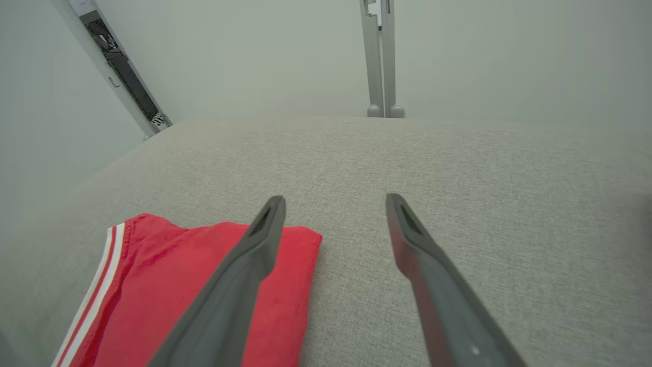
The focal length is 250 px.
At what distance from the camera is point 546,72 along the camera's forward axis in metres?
0.532

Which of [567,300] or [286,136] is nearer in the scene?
[567,300]

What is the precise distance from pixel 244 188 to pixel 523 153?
1.122 feet

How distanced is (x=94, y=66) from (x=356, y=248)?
1046 mm

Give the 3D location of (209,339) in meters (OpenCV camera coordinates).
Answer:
(-0.026, 0.035, 0.055)

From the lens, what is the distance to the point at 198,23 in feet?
2.623

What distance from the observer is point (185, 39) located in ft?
2.833

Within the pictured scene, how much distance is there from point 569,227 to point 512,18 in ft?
1.676

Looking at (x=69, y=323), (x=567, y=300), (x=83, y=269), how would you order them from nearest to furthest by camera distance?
(x=567, y=300) → (x=69, y=323) → (x=83, y=269)

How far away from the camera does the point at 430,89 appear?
0.660 m

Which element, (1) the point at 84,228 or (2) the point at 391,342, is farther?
(1) the point at 84,228

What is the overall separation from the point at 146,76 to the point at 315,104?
0.805m

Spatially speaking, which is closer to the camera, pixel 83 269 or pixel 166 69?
pixel 83 269

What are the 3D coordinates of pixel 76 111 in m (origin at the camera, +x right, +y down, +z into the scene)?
(-0.782, -0.224, 0.756)

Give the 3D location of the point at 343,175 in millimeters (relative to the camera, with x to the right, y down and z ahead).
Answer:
(23, -8, 309)

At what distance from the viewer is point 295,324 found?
0.572 ft

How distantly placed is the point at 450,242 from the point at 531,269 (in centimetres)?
5.9

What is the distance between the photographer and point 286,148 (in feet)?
1.275

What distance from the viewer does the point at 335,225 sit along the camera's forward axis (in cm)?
25.3

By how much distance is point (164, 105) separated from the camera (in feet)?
3.769

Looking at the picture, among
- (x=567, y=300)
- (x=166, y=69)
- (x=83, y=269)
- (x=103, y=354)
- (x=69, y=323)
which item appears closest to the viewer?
(x=567, y=300)

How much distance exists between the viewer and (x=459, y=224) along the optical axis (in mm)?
226

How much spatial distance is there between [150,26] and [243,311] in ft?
3.889
